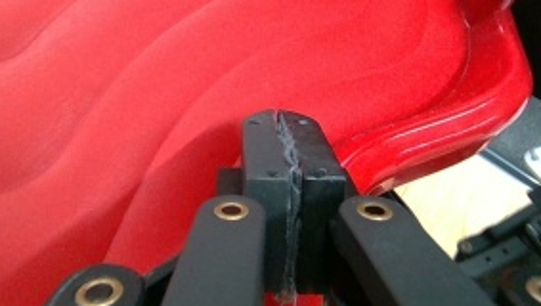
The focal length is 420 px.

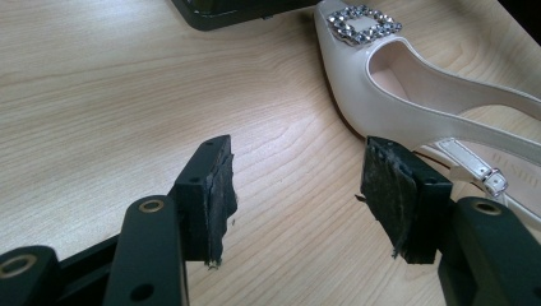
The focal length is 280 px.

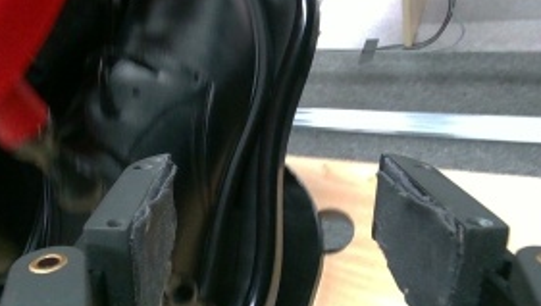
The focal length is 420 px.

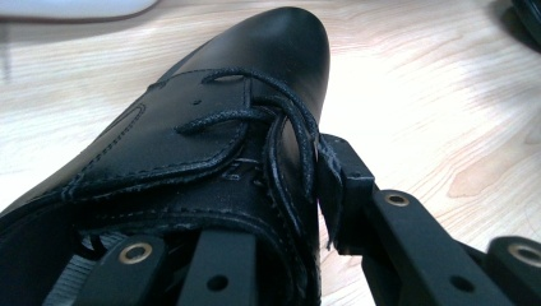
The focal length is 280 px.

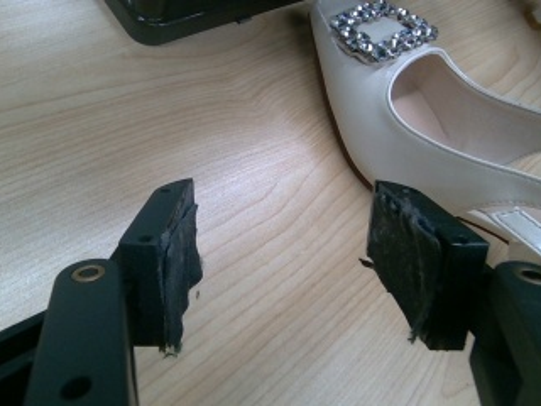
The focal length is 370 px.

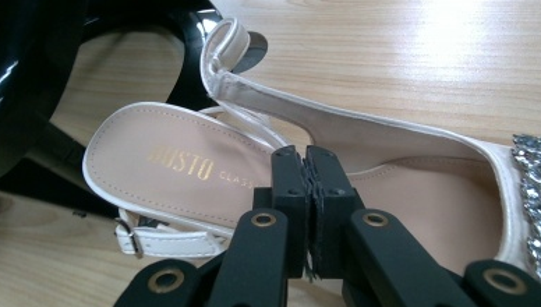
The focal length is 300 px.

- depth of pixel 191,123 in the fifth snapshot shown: 181 millimeters
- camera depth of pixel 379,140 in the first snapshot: 122 millimeters
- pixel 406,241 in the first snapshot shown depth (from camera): 66 millimeters
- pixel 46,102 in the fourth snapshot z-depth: 158 millimeters
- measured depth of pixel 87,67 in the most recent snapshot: 300 millimeters
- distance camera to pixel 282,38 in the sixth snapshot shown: 247 millimeters
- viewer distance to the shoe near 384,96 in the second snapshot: 189 millimeters
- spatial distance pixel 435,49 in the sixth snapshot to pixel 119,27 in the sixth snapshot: 304 millimeters
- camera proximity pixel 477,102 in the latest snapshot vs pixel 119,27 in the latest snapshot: Pixel 477,102 in the latest snapshot
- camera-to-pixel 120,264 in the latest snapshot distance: 182 millimeters
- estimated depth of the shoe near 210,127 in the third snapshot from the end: 86 millimeters
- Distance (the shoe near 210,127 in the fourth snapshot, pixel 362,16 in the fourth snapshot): 241 millimeters
